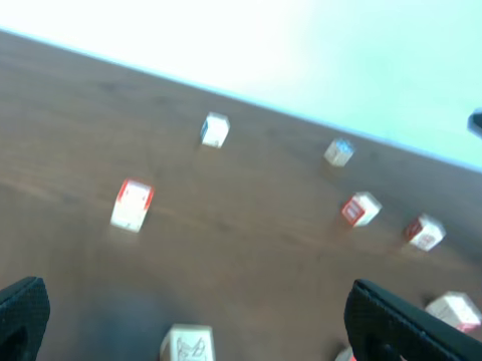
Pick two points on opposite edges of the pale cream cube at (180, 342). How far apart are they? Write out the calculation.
Physical span ≈ 3.6 cm
Opposite edges: (162, 342), (213, 342)
Span in pixels = 213 - 162 = 51 px
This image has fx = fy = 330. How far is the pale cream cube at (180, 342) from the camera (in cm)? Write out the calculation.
Distance from the camera = focal length * physical span / span in pixels = 330 * 3.6 / 51 = 23.3 cm
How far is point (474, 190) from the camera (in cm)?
71.6
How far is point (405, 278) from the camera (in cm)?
40.7
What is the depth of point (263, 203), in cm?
42.2
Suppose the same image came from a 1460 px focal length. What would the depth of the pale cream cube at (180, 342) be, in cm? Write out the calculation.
Distance from the camera = focal length * physical span / span in pixels = 1460 * 3.6 / 51 = 103.1 cm
